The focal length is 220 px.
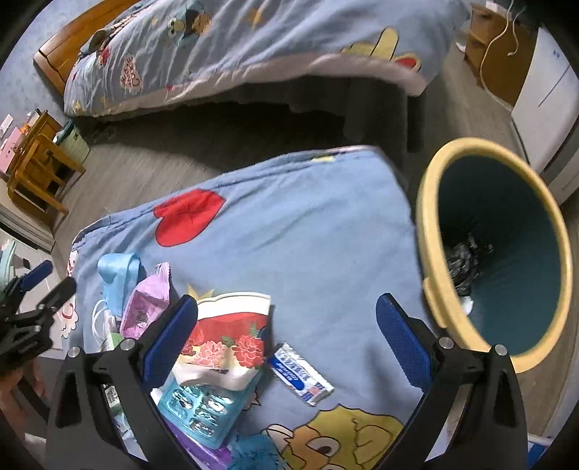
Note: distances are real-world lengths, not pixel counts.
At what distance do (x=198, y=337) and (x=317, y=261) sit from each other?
117mm

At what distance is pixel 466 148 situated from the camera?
17.5 centimetres

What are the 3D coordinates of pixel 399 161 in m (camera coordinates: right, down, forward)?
(0.220, -0.147, 0.377)

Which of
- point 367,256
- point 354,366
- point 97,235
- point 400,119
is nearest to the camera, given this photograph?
point 354,366

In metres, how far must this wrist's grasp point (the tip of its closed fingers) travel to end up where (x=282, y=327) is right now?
0.056

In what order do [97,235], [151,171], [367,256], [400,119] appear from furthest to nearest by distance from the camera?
[151,171] → [400,119] → [97,235] → [367,256]

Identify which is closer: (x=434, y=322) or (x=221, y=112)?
(x=434, y=322)

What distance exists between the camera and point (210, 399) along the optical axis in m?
0.126

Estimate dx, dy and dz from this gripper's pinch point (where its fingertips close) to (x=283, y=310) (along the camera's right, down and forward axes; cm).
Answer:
(-0.3, 2.4, 4.8)

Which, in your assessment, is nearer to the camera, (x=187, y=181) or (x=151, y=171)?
(x=187, y=181)

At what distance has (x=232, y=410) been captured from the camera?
0.128m

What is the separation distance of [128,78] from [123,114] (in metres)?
0.371

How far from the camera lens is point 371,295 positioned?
16.7cm

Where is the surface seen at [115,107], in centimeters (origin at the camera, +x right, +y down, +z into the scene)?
(-70.6, -53.4, 59.6)

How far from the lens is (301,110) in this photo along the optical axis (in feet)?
1.252

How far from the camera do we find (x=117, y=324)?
174 millimetres

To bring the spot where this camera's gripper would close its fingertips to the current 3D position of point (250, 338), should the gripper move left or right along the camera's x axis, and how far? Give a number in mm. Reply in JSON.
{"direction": "left", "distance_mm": 27}

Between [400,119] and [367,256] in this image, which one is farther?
[400,119]

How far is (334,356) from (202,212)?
18.9 centimetres

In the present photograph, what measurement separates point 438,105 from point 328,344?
0.860 metres

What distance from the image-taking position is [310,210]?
205 millimetres

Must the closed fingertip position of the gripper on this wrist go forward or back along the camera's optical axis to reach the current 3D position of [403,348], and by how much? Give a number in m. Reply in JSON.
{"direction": "back", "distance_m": 0.053}

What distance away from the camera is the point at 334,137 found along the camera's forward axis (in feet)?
1.779

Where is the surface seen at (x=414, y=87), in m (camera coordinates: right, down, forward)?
(0.123, -0.144, 0.151)

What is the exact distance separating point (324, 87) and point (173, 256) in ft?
1.149

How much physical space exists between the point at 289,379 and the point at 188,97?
1.853 feet

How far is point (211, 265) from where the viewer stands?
8.07 inches
